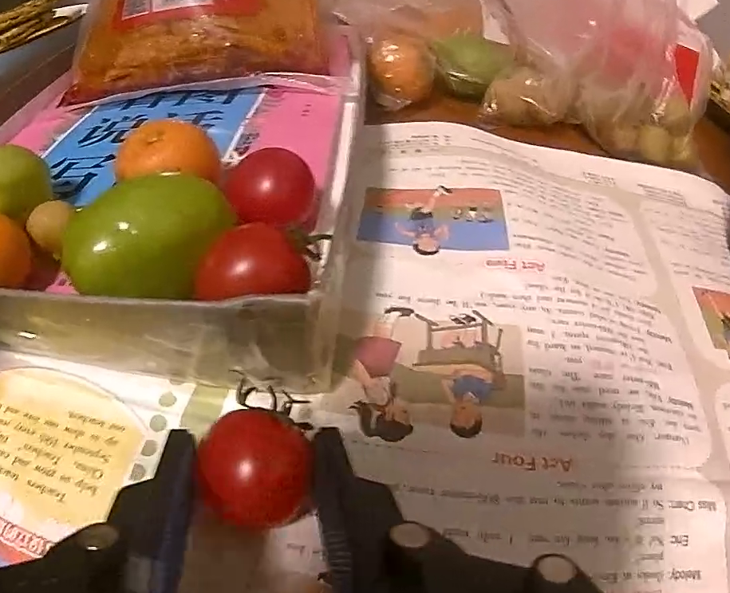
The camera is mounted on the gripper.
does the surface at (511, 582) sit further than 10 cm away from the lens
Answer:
no
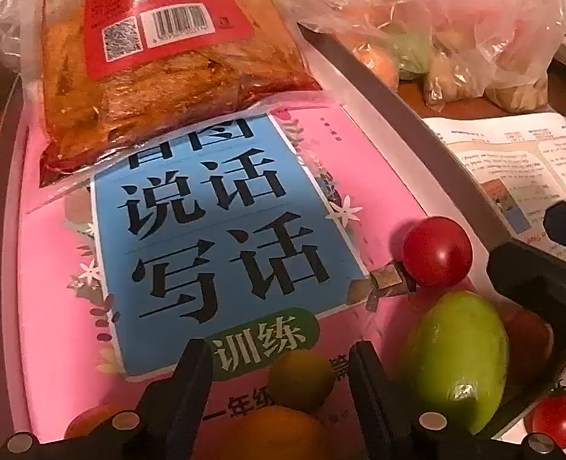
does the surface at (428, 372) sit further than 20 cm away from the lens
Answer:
no
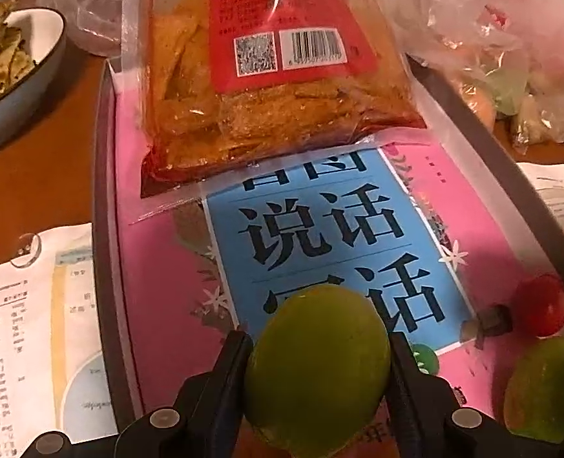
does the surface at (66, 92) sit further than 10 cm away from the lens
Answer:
yes
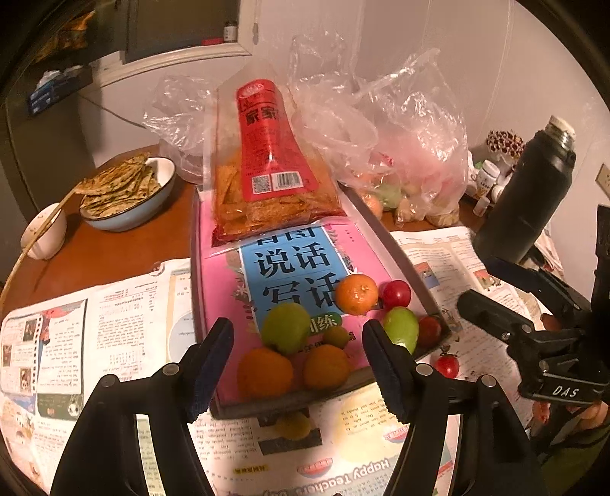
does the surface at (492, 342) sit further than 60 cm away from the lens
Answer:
no
